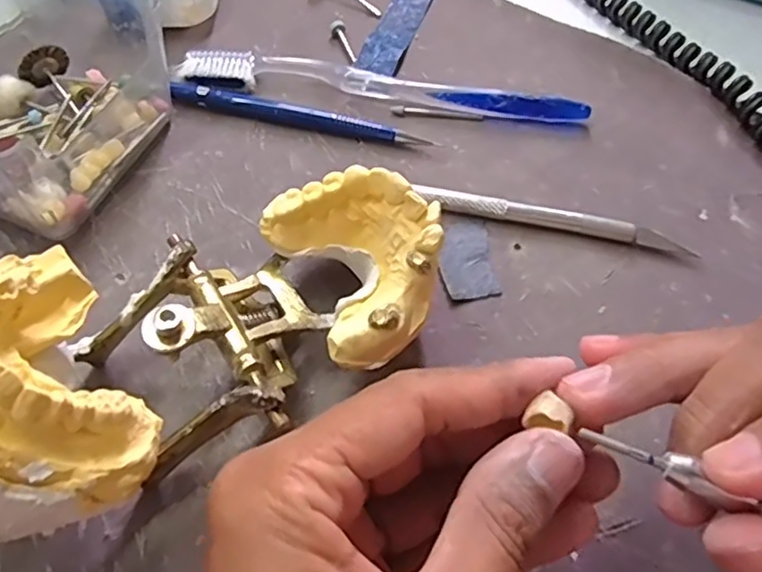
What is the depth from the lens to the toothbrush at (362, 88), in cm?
29.5
